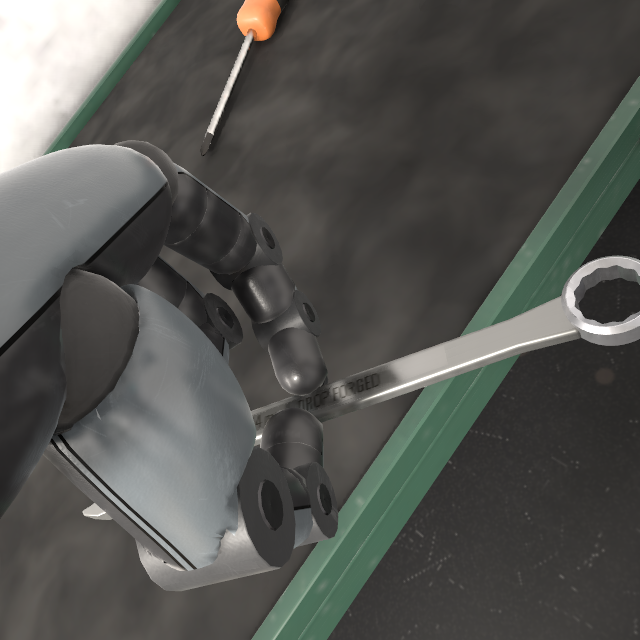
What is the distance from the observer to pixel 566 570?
275 millimetres

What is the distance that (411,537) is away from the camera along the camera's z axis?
32.0 cm

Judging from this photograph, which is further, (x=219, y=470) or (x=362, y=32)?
(x=362, y=32)

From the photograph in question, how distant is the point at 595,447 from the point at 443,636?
0.394 feet

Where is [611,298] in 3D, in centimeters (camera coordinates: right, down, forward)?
(15.9, -1.2, 32.0)

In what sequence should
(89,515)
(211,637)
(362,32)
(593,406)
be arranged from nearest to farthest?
(89,515), (211,637), (593,406), (362,32)

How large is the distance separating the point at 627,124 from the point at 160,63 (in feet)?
1.32

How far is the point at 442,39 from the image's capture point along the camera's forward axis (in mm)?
320

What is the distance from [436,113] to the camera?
11.72 inches

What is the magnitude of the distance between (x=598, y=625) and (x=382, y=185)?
225 mm

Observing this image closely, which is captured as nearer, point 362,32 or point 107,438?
point 107,438

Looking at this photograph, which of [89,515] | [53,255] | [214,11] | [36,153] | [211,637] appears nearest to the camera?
[53,255]

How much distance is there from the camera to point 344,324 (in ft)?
0.88

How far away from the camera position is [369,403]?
161 millimetres

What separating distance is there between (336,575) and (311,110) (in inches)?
10.28

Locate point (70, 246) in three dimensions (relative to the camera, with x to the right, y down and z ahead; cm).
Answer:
(-3.6, -1.1, 8.6)

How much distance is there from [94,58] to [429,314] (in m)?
0.44

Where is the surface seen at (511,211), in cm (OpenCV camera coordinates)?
(8.1, -4.6, 24.8)

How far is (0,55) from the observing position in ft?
1.59

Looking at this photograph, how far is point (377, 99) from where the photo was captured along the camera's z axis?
327 mm

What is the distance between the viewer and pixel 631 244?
0.33 metres

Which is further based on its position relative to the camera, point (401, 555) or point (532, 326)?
point (401, 555)
